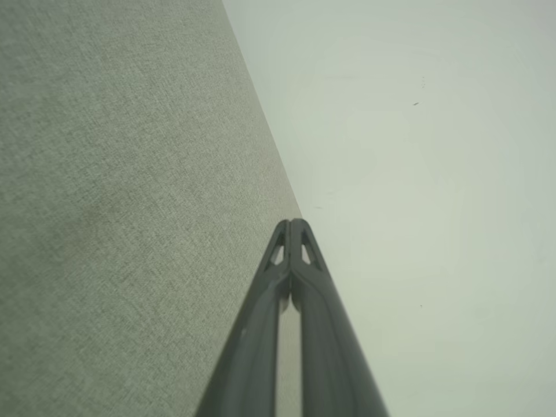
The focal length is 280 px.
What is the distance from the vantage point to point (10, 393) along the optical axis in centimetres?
10.2

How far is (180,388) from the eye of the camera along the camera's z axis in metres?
0.176

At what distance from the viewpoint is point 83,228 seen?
14.6 cm

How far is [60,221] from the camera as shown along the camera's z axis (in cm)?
13.7
